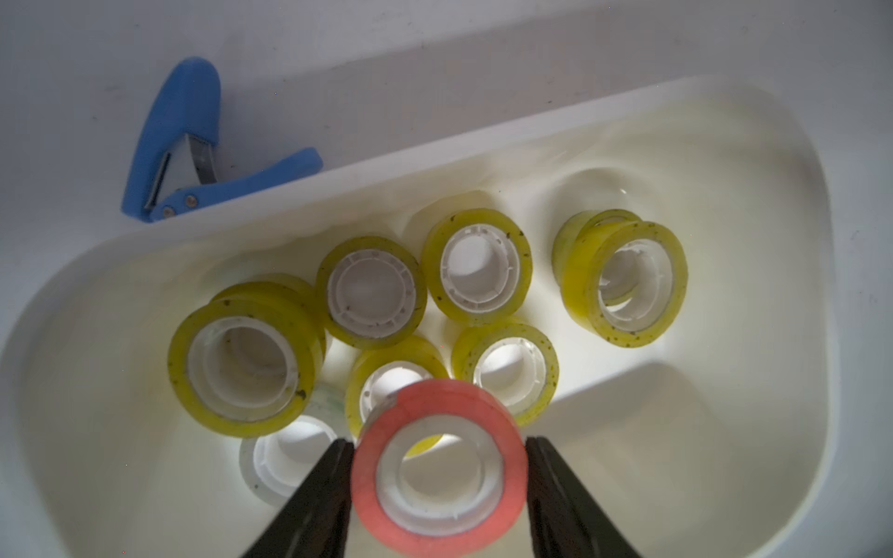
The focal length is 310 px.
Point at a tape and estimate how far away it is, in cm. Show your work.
Position in the image: (420, 528)
Endpoints: (352, 468), (527, 468)
Size in pixels = 527 - 352 = 175 px
True size ≈ 4.9 cm
Depth = focal length × true size / size in pixels = 310 × 4.9 / 175 = 8.7 cm
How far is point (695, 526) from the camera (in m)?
0.13
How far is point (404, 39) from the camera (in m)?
0.14
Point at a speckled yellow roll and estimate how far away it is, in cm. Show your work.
Position in the image: (525, 396)
Endpoints: (465, 330), (552, 396)
Size in pixels = √((552 - 465)² + (396 - 330)²) = 109 px
True size ≈ 5.1 cm
Depth = focal length × true size / size in pixels = 310 × 5.1 / 109 = 14.5 cm
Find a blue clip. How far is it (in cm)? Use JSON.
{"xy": [184, 115], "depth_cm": 10.9}
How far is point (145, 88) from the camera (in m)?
0.12
